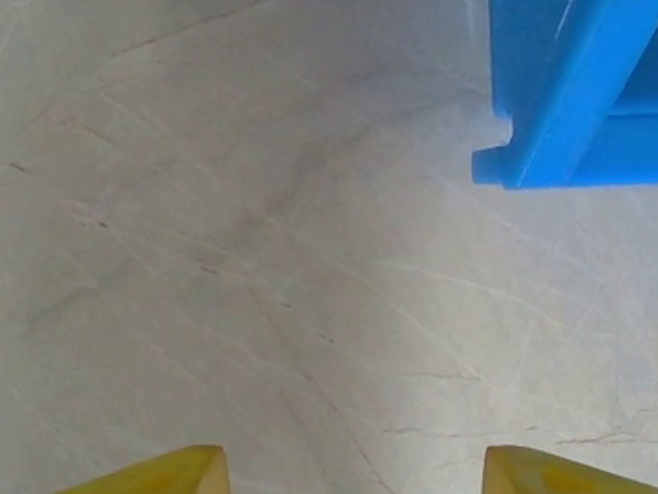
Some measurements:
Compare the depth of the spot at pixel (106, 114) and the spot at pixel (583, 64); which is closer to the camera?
The spot at pixel (583, 64).
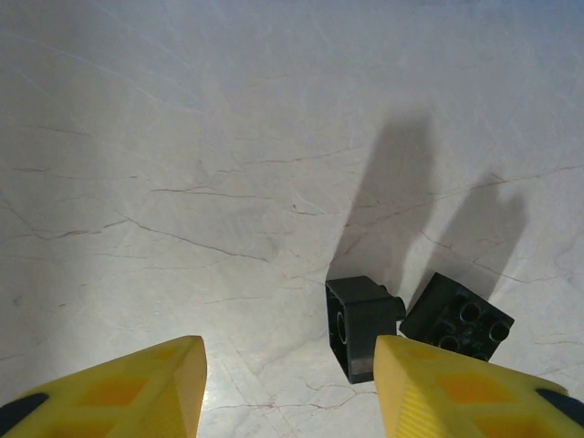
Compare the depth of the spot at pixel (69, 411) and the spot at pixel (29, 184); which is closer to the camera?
The spot at pixel (69, 411).
